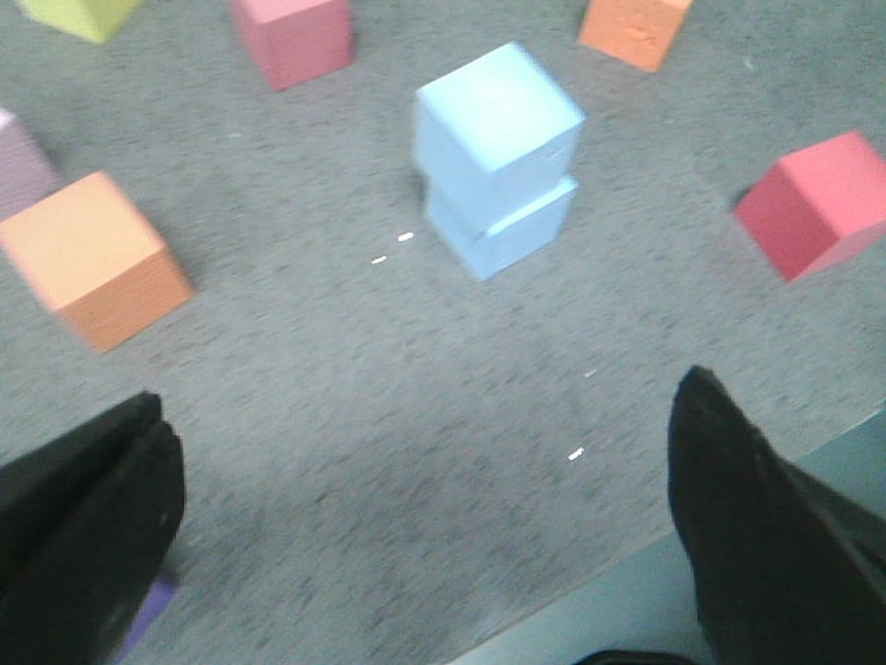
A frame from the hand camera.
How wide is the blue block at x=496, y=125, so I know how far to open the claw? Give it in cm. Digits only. 8.2
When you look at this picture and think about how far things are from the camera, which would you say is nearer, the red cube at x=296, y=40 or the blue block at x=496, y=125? blue block
